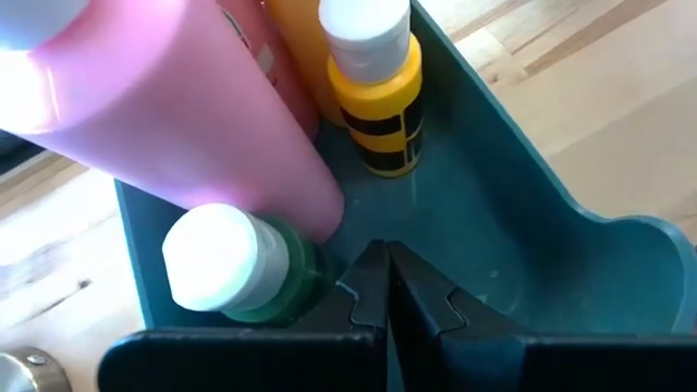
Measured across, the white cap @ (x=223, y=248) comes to 1.3 inches.
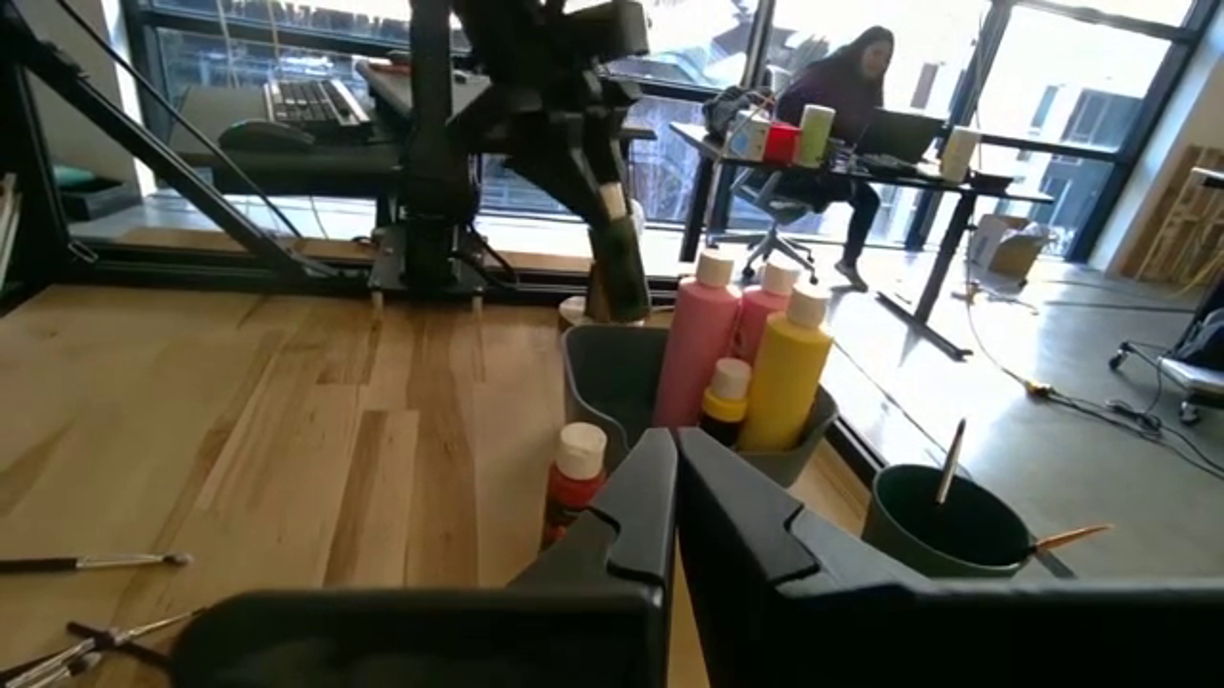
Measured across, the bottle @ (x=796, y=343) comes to 1.8 inches.
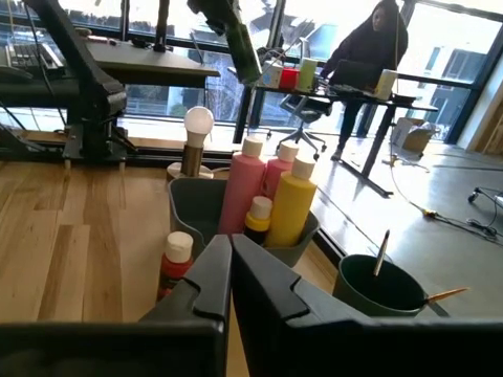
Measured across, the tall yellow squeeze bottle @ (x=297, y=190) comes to 1.8 inches.
